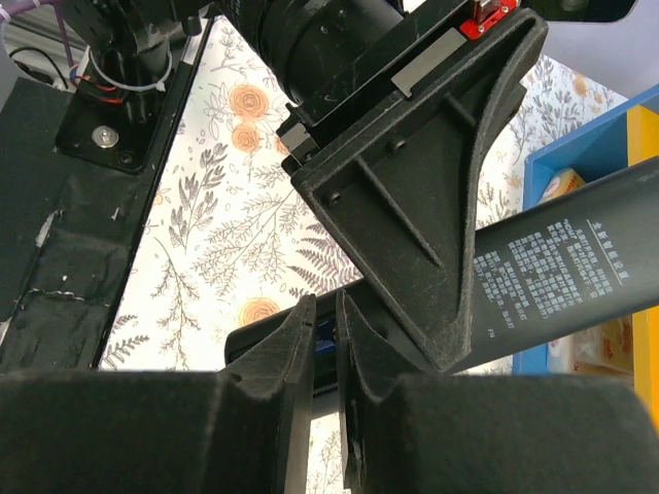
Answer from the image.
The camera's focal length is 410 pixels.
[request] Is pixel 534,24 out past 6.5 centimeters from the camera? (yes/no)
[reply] yes
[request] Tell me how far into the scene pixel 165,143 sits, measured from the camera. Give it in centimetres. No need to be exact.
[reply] 37 centimeters
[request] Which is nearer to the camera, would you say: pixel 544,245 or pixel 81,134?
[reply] pixel 544,245
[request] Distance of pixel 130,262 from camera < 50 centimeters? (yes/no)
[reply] yes
